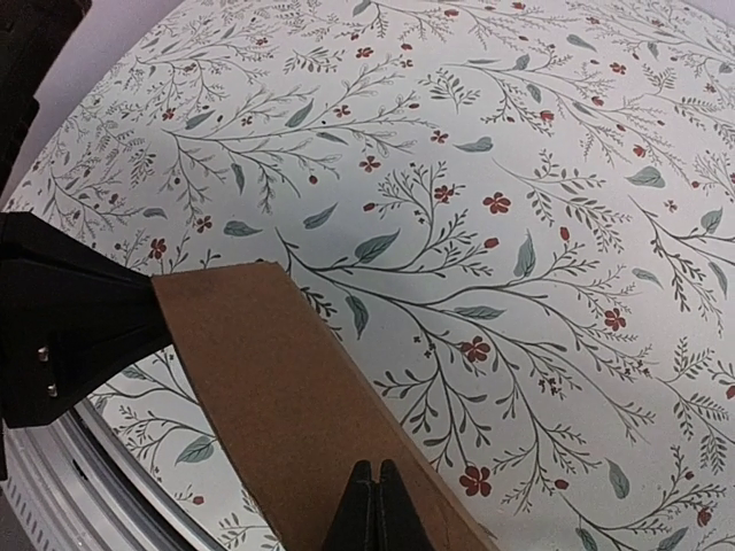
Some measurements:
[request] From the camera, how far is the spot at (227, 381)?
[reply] 11.4 cm, roughly.
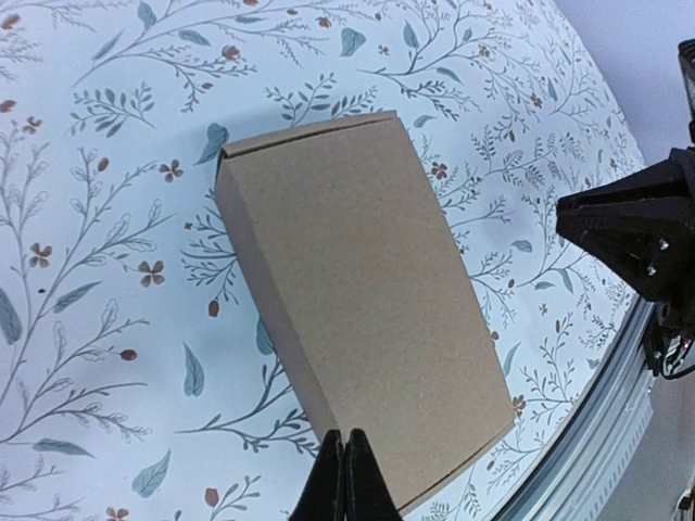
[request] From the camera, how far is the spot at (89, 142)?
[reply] 16.1 cm, roughly.
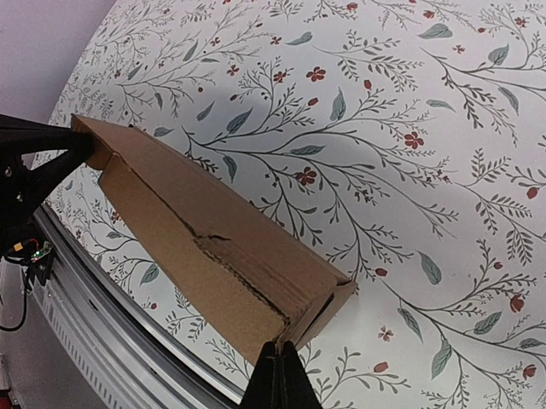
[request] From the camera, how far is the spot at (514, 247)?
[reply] 15.4 cm, roughly.
